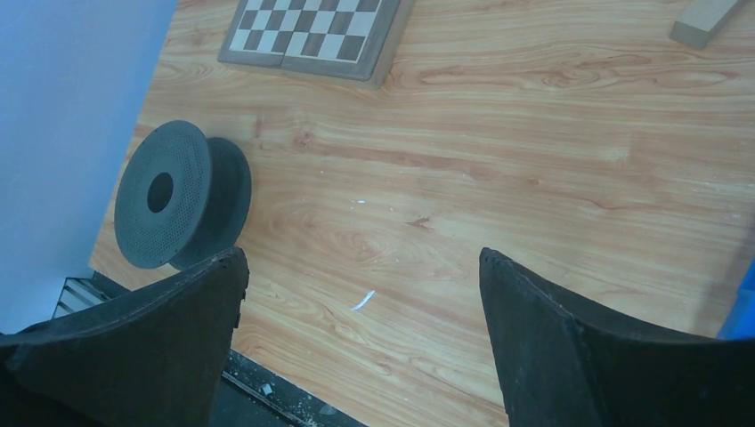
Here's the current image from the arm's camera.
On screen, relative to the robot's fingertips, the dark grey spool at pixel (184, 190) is higher.
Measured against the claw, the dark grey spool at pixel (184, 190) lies left.
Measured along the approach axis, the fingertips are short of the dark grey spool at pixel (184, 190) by 24 cm.
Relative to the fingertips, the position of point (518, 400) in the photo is lower.
